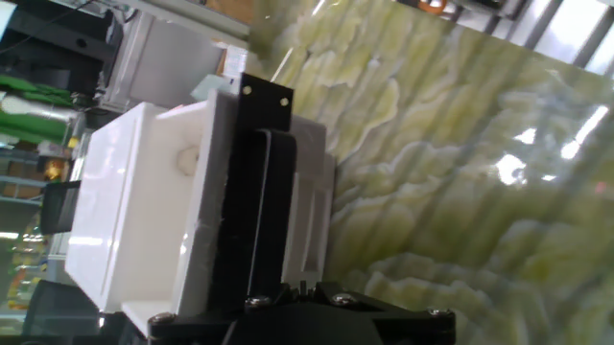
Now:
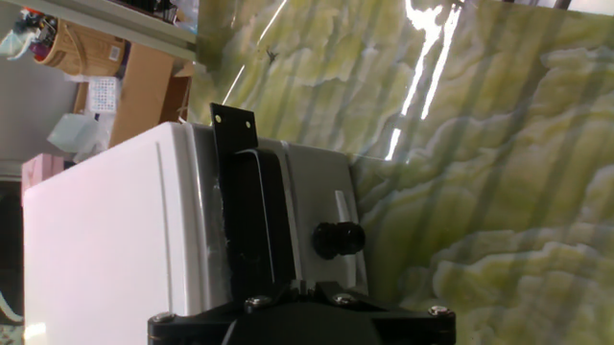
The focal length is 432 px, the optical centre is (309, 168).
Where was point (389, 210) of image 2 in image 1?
[352, 214]
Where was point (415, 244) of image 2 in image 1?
[362, 251]
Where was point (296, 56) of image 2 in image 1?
[324, 57]
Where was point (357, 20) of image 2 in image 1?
[372, 31]
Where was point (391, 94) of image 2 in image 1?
[378, 107]
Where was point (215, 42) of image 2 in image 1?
[266, 35]
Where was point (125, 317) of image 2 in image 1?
[98, 243]
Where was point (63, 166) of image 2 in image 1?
hidden
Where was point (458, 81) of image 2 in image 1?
[428, 106]
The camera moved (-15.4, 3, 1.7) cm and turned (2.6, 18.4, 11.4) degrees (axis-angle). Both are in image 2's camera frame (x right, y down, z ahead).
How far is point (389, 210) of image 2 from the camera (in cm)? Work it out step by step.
Same point in image 1: (352, 214)
Lens distortion: small
With the camera's turn undone = (352, 214) rotated by (-2.6, -18.4, -11.4) degrees = (223, 239)
Disparity in x = 223 - 389 = -166 px
Pixels from centre = 223 - 309 = -86 px
Depth = (focal length × move right - pixels from centre × move ahead) / disparity = (432 × (-15.4) - (-86) × 1.7) / (-166) = (-6652.8 - (-146.2)) / (-166) = -6506.6 / (-166) = 39.2 cm
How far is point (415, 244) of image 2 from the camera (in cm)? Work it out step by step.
Same point in image 1: (362, 251)
Lens distortion: small
With the camera's turn undone = (362, 251) rotated by (-2.6, -18.4, -11.4) degrees = (240, 274)
Disparity in x = 240 - 415 = -175 px
Pixels from centre = 240 - 309 = -69 px
Depth = (focal length × move right - pixels from centre × move ahead) / disparity = (432 × (-15.4) - (-69) × 1.7) / (-175) = (-6652.8 - (-117.3)) / (-175) = -6535.5 / (-175) = 37.3 cm
